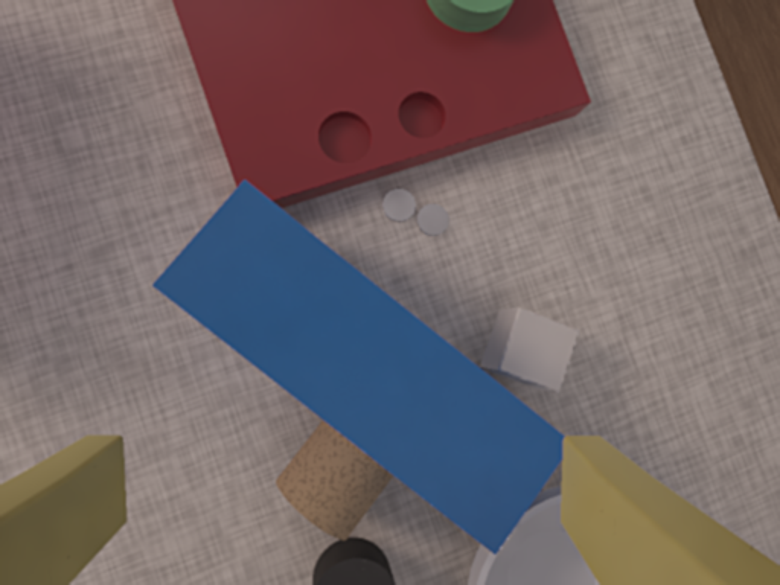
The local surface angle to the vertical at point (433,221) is 90°.
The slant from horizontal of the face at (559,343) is 0°.
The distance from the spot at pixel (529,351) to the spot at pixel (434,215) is 92 mm.
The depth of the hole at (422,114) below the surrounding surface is 9 mm.
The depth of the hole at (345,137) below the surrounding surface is 8 mm.
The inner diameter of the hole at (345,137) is 28 mm.
